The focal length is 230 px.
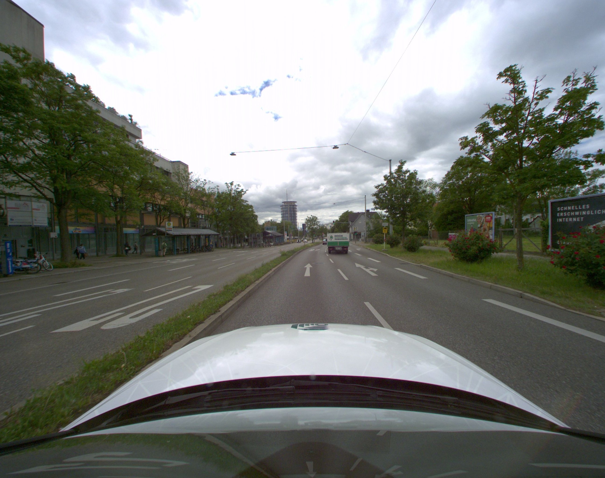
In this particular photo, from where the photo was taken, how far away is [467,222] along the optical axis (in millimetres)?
20974

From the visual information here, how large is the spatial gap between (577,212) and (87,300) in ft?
68.8

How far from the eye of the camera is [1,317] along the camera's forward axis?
537 cm

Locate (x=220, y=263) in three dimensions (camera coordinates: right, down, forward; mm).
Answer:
(-6324, 1870, 16695)

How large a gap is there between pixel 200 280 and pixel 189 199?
29.5 meters

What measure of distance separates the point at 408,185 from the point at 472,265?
12.8 m

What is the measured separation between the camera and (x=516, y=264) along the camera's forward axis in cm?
850

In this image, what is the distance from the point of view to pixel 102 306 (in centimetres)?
587

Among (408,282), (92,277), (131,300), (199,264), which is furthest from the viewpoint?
(199,264)

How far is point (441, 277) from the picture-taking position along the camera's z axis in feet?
27.7

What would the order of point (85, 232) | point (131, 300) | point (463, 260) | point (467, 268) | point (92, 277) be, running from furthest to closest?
point (85, 232)
point (92, 277)
point (463, 260)
point (467, 268)
point (131, 300)

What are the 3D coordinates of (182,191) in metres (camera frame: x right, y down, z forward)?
(-16.37, -6.05, 29.78)

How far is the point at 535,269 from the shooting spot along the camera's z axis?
785cm

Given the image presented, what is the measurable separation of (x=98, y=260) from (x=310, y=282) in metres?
24.9

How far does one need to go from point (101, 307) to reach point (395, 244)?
25.8 metres

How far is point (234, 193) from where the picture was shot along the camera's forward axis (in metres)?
48.4

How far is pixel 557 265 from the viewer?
6.08m

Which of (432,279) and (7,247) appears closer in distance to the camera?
(432,279)

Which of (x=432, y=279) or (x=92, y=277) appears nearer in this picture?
(x=432, y=279)

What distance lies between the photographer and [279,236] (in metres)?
73.7

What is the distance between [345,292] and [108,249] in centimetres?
3640

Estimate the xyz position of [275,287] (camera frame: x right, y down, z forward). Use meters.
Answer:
(-1.01, 1.55, 7.18)

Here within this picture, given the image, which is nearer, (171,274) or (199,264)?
(171,274)
